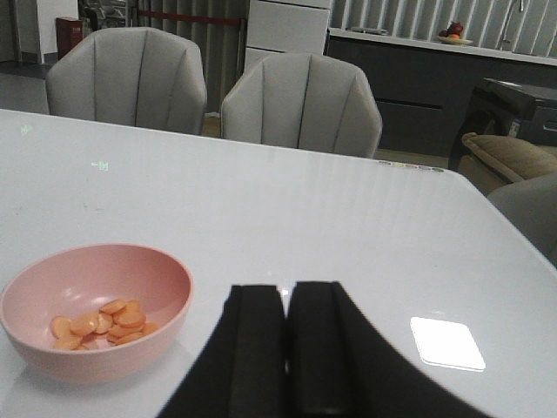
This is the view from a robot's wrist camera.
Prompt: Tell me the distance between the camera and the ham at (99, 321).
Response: approximately 35.8 cm

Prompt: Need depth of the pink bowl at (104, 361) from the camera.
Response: approximately 27.7 cm

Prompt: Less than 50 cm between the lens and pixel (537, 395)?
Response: yes

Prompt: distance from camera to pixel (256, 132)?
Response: approximately 129.9 cm

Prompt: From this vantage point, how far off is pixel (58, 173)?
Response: approximately 66.0 cm

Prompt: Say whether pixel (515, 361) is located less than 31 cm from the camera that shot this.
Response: no

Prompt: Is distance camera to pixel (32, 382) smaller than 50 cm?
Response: yes

